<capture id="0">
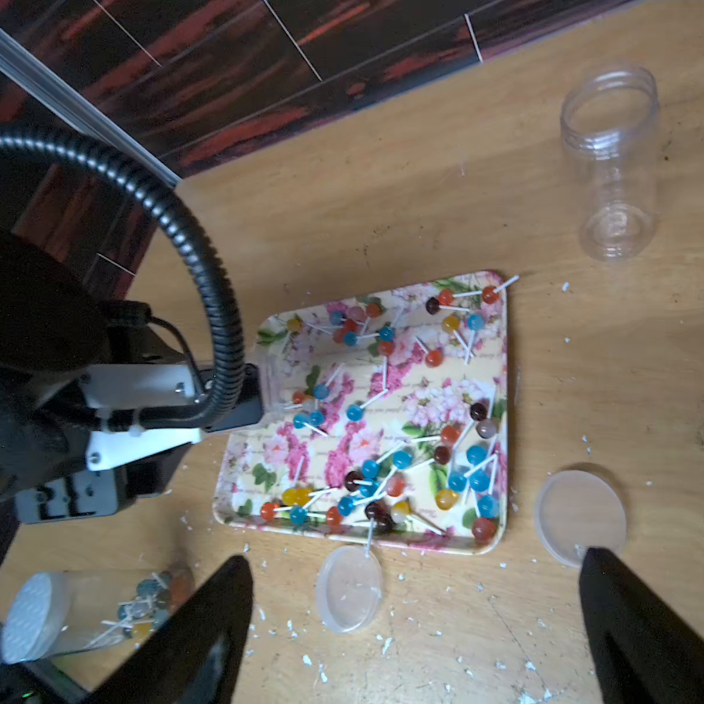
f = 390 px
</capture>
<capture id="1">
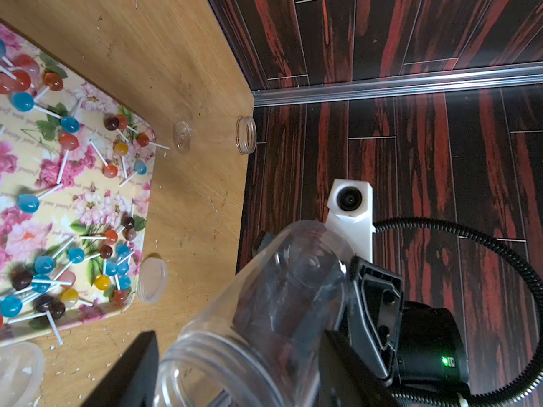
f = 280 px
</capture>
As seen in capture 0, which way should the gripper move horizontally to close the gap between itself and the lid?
right

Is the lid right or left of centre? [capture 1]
left

